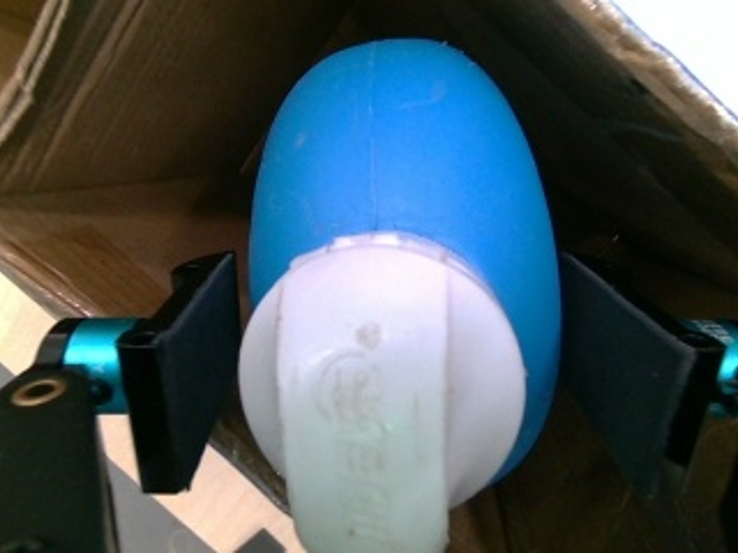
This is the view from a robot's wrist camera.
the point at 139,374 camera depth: 70 mm
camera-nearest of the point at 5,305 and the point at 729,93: the point at 729,93
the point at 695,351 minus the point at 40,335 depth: -220 mm
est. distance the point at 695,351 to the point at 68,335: 91 mm
